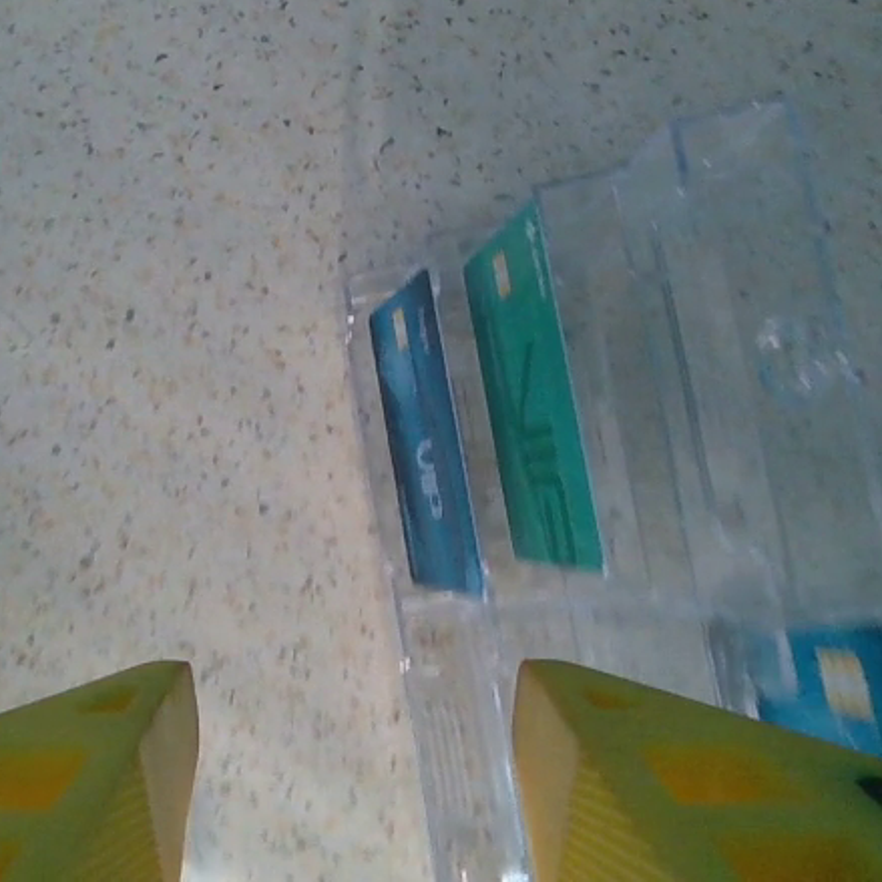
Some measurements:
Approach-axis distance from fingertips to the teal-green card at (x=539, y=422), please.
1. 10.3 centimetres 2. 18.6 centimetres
1. 10.3 centimetres
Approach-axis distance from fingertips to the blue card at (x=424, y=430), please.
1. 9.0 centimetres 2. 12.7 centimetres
2. 12.7 centimetres
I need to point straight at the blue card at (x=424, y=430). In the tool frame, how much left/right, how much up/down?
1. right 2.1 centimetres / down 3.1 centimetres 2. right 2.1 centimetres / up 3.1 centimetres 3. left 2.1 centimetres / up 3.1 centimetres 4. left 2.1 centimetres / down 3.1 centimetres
1. right 2.1 centimetres / down 3.1 centimetres
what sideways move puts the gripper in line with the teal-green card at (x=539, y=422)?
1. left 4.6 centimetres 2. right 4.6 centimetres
2. right 4.6 centimetres
